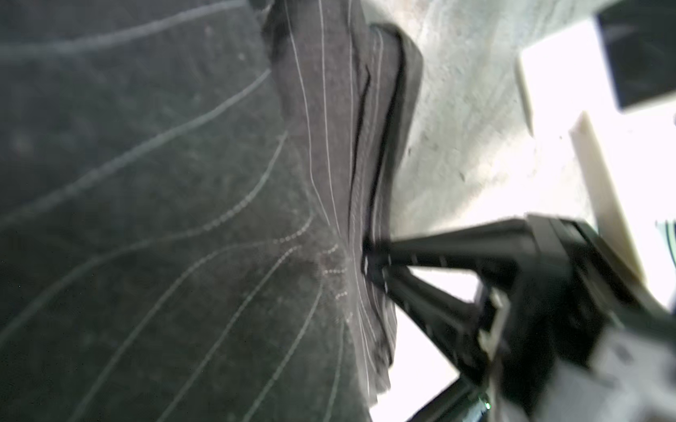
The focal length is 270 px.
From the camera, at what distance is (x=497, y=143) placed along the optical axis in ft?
0.710

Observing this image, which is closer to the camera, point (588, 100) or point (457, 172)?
point (588, 100)

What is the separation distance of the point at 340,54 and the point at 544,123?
0.251 feet

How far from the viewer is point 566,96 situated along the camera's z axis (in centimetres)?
9.7

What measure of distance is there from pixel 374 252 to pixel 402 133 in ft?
0.201

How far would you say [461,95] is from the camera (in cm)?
18.2

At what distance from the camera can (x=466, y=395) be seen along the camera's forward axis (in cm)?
30.1

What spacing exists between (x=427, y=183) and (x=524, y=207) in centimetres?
14.3

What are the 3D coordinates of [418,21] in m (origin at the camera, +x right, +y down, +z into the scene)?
(0.042, -0.092, 0.150)

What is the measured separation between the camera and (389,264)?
151 mm

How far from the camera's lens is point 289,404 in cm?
5.7

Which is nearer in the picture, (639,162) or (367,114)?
(639,162)

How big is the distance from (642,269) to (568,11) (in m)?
0.214

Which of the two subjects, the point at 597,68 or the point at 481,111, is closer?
the point at 597,68

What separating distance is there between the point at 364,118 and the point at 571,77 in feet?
0.236

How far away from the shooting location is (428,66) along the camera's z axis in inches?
6.32

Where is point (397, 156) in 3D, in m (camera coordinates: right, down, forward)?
(0.032, -0.027, 0.149)

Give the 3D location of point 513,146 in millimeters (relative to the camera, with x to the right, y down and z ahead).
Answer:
(141, -48, 229)

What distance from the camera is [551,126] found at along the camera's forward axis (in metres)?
0.100

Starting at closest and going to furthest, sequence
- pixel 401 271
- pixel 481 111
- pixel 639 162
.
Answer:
pixel 639 162 → pixel 401 271 → pixel 481 111

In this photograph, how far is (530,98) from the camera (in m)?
0.100

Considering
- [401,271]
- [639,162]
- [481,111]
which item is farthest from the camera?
[481,111]

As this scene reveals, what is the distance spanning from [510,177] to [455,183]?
7.2cm
